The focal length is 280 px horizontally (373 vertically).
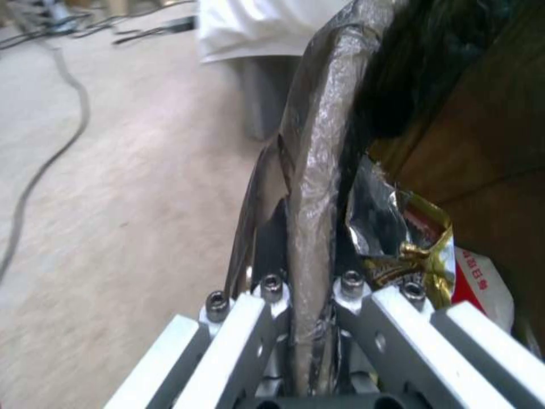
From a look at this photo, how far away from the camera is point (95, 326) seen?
17.14 inches

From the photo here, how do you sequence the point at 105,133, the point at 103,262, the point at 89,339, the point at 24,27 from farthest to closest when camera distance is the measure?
the point at 24,27
the point at 105,133
the point at 103,262
the point at 89,339

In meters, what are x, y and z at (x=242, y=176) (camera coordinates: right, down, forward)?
(-0.069, -0.053, 0.637)

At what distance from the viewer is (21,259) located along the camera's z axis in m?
0.545

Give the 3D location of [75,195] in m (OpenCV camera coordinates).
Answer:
(-0.464, -0.021, 0.650)

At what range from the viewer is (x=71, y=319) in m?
0.448

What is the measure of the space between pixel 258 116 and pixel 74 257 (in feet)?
1.447

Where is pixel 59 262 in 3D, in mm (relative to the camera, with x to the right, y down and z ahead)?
(-408, 78, 529)

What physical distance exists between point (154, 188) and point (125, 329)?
0.895 ft

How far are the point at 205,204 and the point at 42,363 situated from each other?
0.321m

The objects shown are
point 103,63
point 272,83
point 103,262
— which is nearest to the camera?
point 103,262

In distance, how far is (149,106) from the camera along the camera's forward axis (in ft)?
2.888

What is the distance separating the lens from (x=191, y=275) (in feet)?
1.580

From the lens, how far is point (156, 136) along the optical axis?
30.20 inches

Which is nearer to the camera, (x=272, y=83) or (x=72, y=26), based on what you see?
(x=272, y=83)

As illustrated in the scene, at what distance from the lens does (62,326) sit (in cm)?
44.1

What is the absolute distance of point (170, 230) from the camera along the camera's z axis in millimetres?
548

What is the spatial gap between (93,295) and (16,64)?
4.004 feet

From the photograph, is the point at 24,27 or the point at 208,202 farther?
the point at 24,27

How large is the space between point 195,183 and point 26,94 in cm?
86.5

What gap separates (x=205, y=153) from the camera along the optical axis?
2.294ft

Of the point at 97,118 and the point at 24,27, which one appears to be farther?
the point at 24,27

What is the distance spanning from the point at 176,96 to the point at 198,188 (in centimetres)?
40.5
